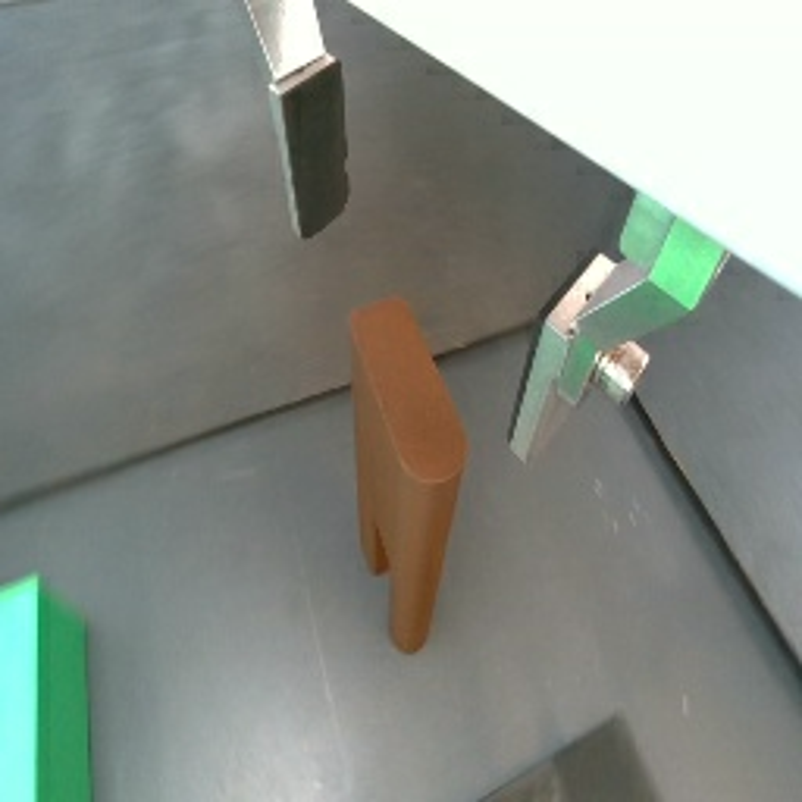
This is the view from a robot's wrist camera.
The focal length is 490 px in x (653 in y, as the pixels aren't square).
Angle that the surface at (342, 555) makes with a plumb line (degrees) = 90
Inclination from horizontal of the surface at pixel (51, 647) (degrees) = 89
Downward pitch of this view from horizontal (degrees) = 54
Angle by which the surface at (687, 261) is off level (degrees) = 86
